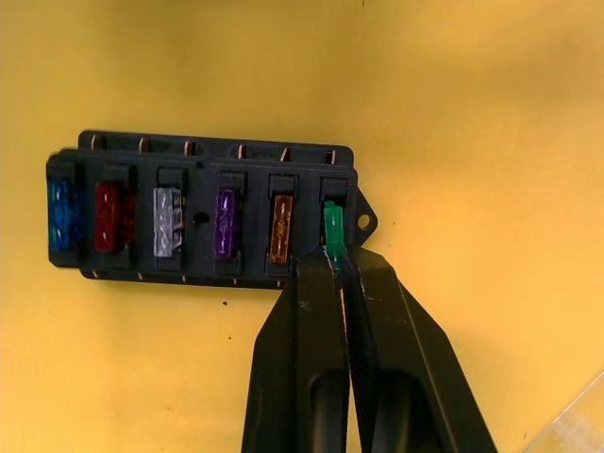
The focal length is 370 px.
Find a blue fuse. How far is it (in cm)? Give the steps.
Location: (66, 202)
Opposite edges: (65, 180), (65, 250)
Apparent size = 250 − 180 = 70 px
Physical size ≈ 2.1 cm
Distance = focal length × physical size ÷ apparent size = 370 × 2.1 ÷ 70 = 11.1 cm
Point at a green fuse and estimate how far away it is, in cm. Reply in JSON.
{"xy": [334, 224], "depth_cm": 9.8}
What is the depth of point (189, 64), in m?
0.126
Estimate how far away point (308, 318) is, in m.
0.066
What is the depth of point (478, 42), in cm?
12.6
